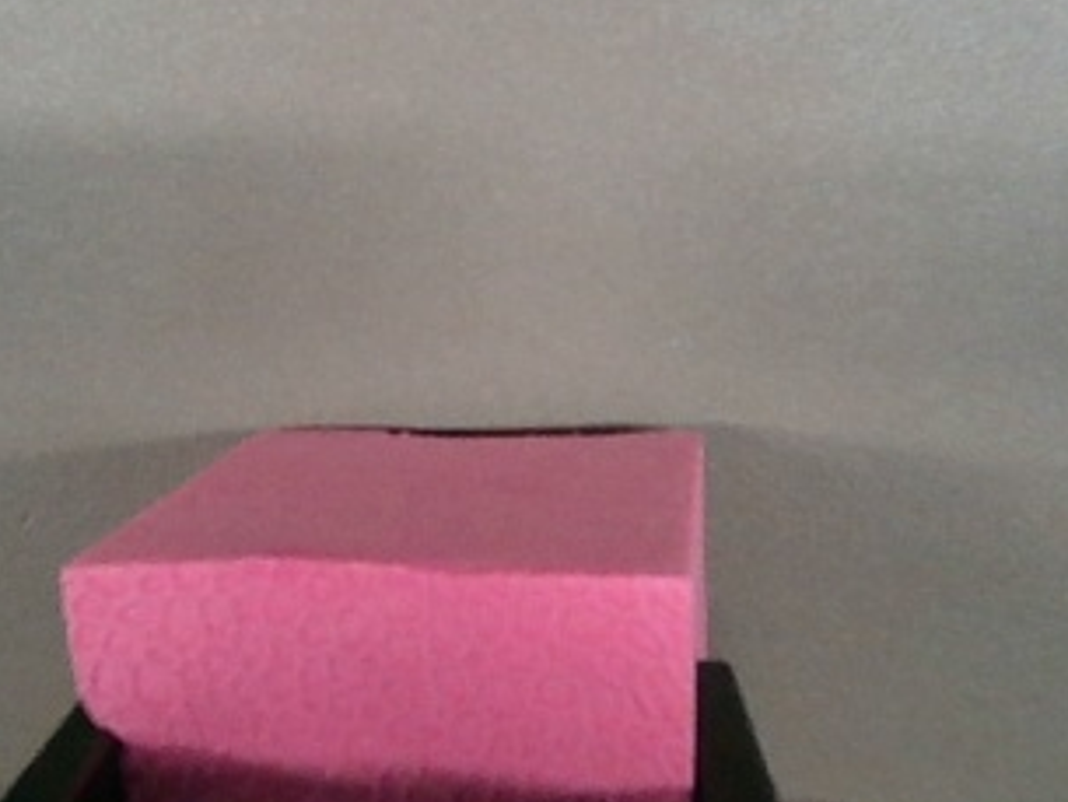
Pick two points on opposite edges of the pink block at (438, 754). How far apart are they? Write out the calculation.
True size ~ 5.3 cm
Endpoints: (131, 754), (691, 754)
Apparent size = 691 - 131 = 560 px
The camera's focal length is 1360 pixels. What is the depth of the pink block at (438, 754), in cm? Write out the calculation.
Distance from the camera = focal length * true size / apparent size = 1360 * 5.3 / 560 = 12.9 cm
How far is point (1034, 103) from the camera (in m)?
0.180
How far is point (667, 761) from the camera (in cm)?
12.2
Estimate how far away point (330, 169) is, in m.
0.183
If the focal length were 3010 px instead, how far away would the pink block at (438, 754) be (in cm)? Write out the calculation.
Distance from the camera = focal length * true size / apparent size = 3010 * 5.3 / 560 = 28.5 cm
